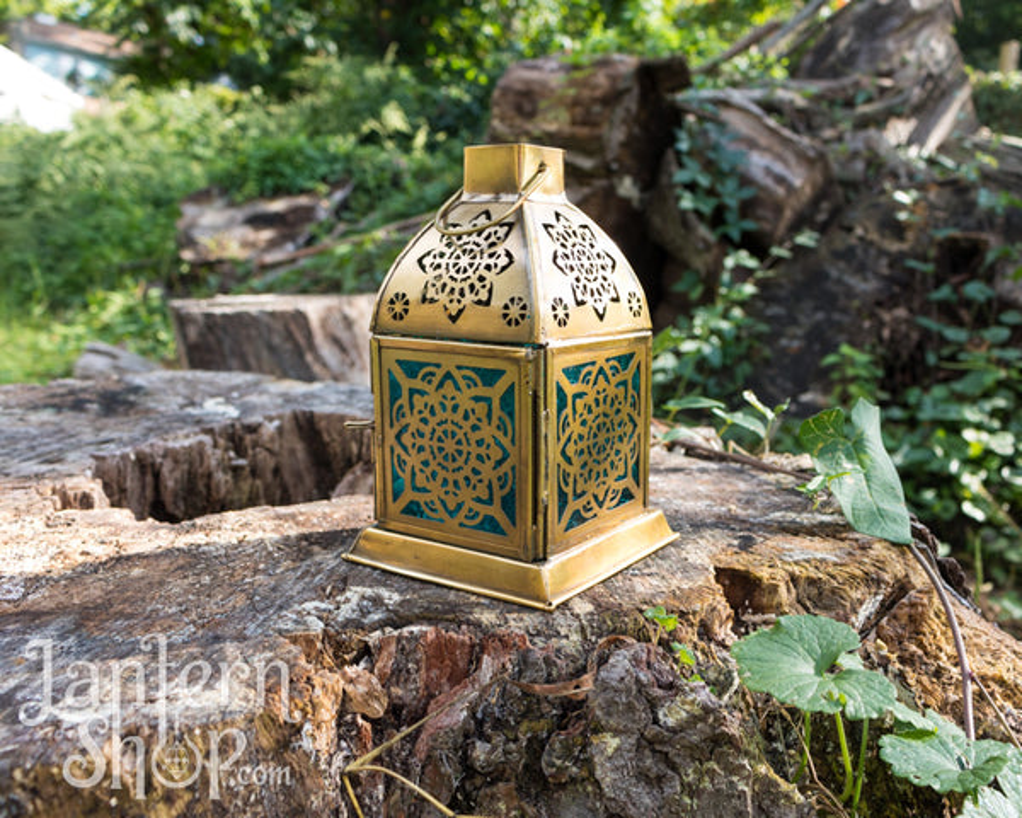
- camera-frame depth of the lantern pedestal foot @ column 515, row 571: 39.6 cm
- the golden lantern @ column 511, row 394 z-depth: 39.9 cm
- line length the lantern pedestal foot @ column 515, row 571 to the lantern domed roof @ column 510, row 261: 12.0 cm
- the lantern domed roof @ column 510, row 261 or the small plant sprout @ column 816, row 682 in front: The small plant sprout
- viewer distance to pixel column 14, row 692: 33.2 cm
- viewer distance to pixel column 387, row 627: 37.8 cm
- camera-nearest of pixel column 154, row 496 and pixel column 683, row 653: Pixel column 683, row 653
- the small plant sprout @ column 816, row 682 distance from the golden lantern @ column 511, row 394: 15.2 cm
